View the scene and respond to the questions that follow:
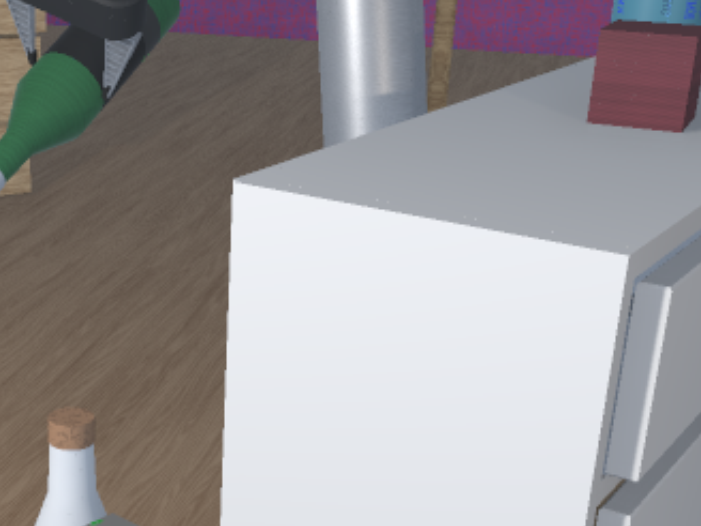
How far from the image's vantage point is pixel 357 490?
529 millimetres

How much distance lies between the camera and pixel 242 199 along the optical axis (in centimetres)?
52.3

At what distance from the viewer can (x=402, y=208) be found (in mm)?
498

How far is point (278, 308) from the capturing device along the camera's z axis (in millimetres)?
527

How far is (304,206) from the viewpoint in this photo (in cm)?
51.0
